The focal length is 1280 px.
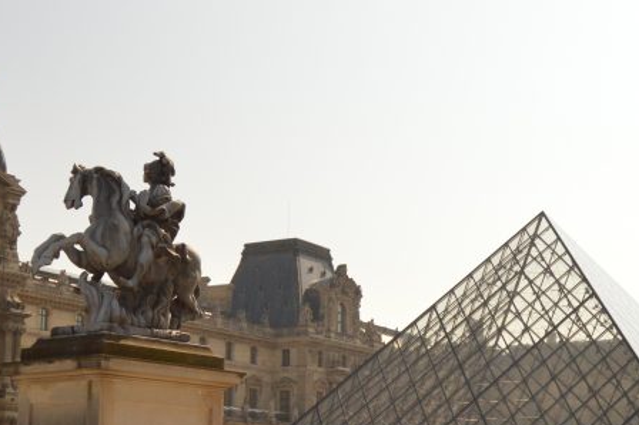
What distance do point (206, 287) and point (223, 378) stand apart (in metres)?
60.5

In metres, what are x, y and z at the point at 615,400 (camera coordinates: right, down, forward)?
(7.22, 4.57, 30.72)

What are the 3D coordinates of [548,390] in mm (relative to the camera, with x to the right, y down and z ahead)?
(5827, 4518, 32182)

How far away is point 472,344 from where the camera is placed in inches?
1367

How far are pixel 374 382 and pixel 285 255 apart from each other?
35.4 m

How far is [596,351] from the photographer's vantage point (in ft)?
107

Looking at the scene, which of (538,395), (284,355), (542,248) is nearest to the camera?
(538,395)

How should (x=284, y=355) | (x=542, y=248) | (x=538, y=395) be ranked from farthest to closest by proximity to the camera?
(x=284, y=355), (x=542, y=248), (x=538, y=395)

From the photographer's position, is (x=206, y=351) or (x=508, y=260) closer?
(x=206, y=351)

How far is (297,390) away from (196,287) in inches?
2137

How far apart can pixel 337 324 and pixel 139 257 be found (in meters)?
57.2

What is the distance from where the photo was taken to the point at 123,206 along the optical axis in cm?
1152

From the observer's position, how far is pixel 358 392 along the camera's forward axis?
115 feet

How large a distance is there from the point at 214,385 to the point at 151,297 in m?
0.98

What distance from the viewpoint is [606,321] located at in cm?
3331

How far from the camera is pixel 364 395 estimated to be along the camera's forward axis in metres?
34.8

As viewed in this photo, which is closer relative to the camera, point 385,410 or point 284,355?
point 385,410

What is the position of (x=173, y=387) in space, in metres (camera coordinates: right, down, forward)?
(-1.27, 1.52, 11.19)

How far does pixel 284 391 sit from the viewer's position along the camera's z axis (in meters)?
65.8

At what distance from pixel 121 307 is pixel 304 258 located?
59.3m

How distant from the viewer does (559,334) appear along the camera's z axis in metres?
33.9

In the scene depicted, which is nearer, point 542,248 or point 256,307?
point 542,248

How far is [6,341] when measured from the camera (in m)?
46.8
